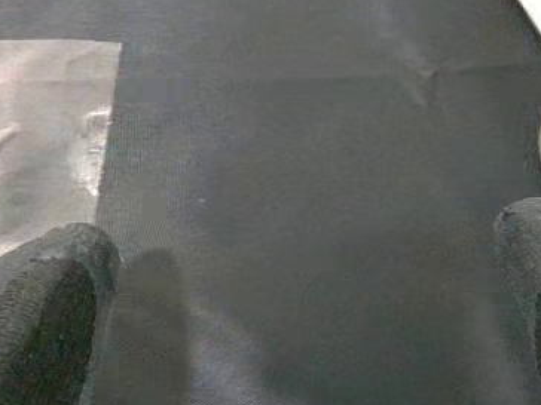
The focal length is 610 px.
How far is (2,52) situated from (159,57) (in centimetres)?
5.2

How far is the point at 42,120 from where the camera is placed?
0.568 ft

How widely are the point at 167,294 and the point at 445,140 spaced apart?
0.278 feet

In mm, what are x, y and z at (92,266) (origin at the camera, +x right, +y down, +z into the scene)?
(-26, 9, 89)

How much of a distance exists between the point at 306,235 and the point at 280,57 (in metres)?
0.067

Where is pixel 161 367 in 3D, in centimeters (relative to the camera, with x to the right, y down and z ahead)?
(-2.4, 3.6, 13.3)

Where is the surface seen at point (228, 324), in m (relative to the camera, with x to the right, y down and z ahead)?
(-0.010, 0.027, 0.138)

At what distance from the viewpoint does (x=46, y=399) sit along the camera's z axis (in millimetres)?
73

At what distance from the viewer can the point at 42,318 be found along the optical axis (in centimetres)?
7.3

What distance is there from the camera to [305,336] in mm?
135

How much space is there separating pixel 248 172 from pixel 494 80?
0.078 metres

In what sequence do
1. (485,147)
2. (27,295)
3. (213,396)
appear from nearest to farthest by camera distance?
(27,295)
(213,396)
(485,147)

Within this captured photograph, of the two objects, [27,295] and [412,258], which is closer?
[27,295]

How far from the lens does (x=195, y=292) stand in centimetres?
14.3

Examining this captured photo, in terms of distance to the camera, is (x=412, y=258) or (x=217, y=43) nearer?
(x=412, y=258)

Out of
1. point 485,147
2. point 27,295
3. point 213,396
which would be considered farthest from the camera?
point 485,147

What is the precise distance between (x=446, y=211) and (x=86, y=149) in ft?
0.321

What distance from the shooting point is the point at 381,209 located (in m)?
0.153

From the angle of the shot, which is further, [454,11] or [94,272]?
[454,11]

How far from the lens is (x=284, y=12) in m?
0.202

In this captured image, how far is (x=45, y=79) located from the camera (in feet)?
0.604

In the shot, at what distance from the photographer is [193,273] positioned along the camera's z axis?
14.5 centimetres
